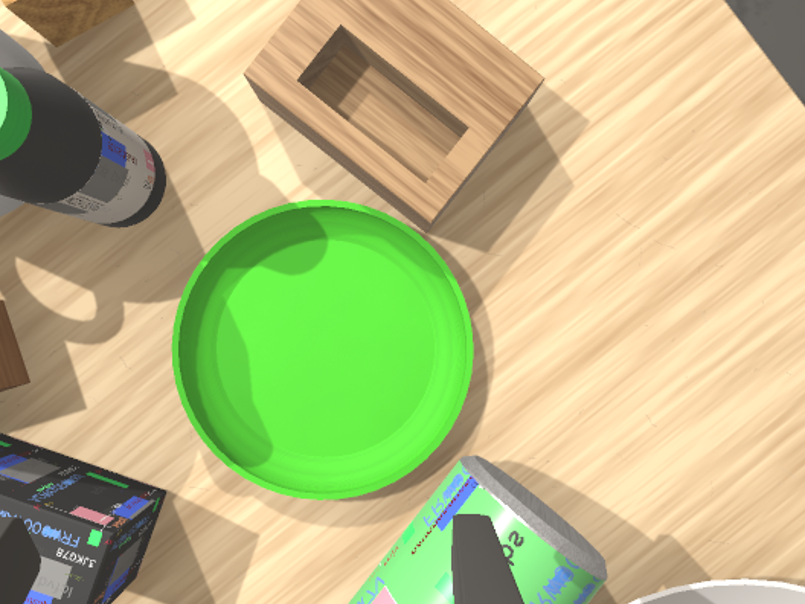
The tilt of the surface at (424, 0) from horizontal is 0°.
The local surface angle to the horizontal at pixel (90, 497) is 90°.
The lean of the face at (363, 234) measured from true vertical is 63°.
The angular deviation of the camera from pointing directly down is 1°.
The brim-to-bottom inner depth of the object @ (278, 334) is 1.2 cm.
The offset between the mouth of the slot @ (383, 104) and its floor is 2.0 cm.
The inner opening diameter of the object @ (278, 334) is 12.7 cm.
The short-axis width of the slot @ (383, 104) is 2.9 cm.
